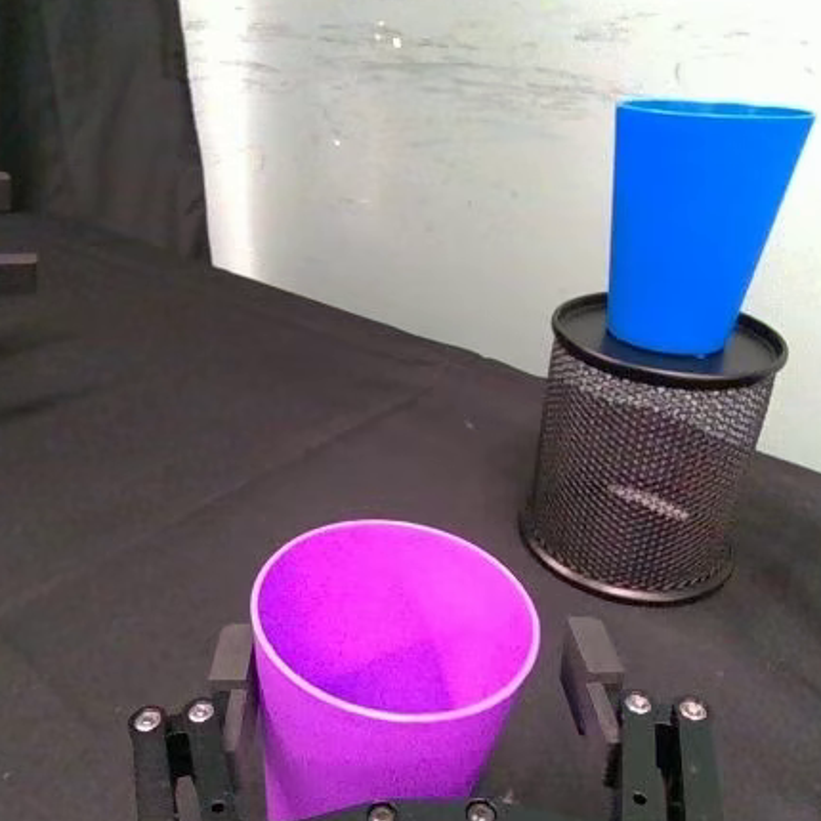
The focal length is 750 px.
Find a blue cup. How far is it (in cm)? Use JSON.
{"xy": [703, 168], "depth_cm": 23.5}
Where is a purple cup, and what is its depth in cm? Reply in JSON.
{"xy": [398, 636], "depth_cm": 16.7}
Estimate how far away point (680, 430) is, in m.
0.256
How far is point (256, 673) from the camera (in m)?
0.148
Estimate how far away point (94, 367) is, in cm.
47.1
